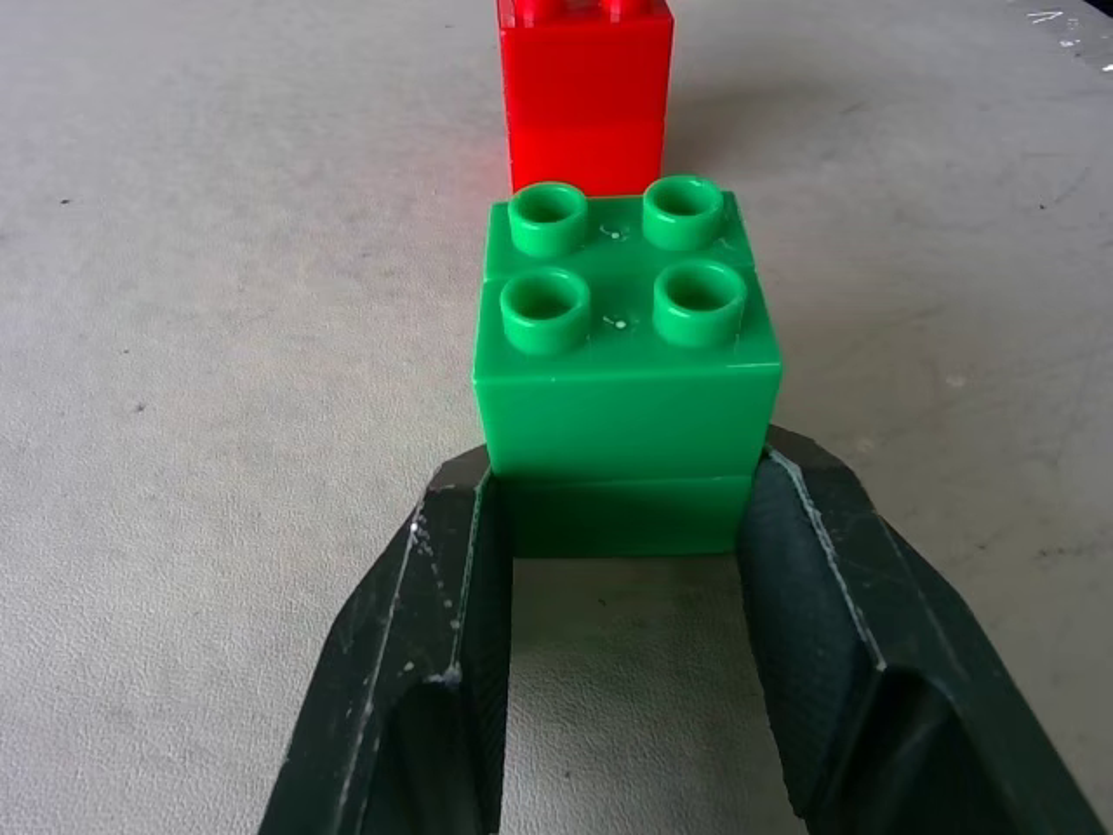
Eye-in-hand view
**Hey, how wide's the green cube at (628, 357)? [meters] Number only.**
0.03

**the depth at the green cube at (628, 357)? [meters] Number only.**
0.07

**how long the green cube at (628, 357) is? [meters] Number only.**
0.05

